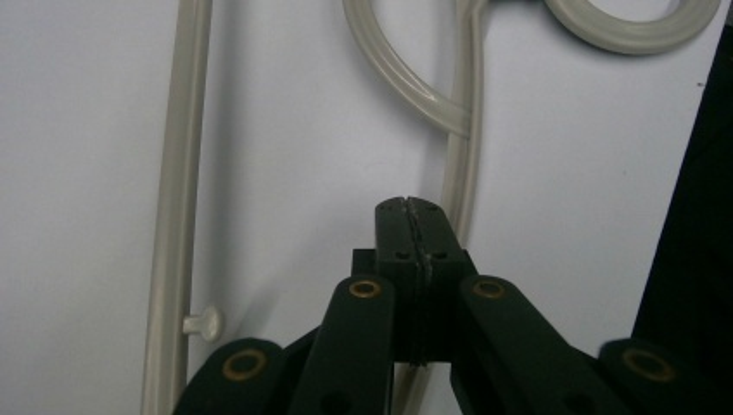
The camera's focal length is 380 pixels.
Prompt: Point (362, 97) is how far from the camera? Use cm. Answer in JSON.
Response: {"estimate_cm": 13.6}

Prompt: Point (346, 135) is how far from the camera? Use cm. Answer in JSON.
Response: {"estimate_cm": 13.2}

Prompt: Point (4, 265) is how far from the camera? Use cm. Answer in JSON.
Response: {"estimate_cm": 13.0}

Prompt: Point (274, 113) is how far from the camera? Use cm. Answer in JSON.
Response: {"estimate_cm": 13.7}

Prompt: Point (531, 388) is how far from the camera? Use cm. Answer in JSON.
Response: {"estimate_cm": 4.9}

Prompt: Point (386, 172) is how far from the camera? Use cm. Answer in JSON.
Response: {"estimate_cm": 12.8}

